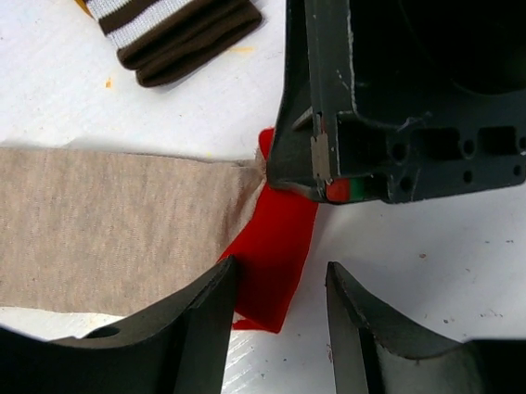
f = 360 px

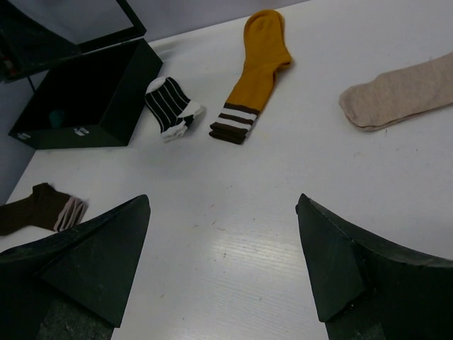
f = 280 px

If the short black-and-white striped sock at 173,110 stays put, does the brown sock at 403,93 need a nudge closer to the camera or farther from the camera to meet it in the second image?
farther
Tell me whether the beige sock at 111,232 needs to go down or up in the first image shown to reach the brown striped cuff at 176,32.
up
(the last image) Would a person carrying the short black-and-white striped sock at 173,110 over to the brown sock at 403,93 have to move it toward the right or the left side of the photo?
right
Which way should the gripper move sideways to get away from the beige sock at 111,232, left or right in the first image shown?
right
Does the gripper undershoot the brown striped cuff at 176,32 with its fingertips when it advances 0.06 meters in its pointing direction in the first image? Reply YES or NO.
YES
